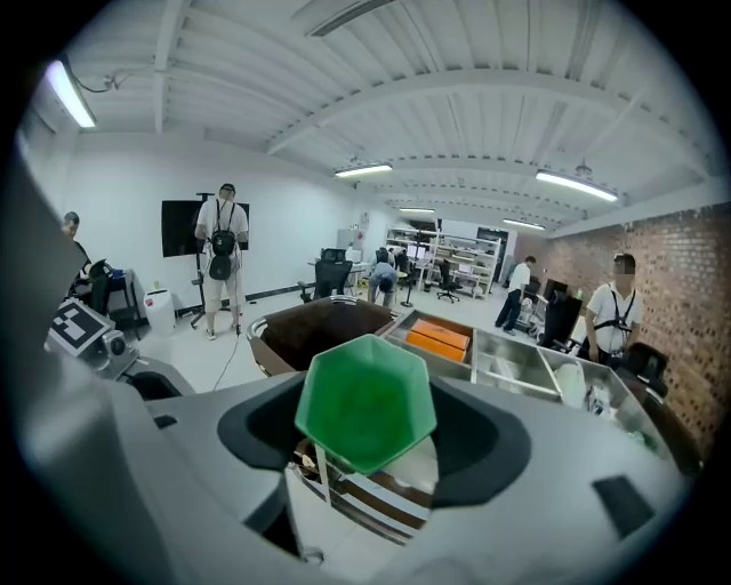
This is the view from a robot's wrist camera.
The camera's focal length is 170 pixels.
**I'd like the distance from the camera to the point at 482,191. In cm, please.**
307.6 cm

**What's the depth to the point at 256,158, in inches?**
90.3 in

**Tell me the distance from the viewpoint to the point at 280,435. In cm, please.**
6.5 cm

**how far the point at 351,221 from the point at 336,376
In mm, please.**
4691 mm

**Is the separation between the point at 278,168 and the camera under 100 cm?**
no

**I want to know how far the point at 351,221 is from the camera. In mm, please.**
4387 mm

